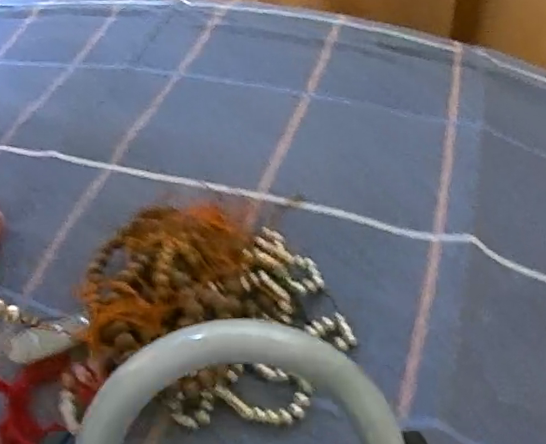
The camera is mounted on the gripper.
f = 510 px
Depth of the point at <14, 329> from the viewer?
215 mm.
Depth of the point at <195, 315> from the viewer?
197 mm.
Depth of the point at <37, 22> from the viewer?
404 mm.
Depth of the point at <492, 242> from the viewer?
239 mm.
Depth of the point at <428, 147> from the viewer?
282 mm.
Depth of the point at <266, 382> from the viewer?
197 mm.
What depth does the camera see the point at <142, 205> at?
260 mm.
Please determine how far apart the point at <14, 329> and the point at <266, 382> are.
122 mm.
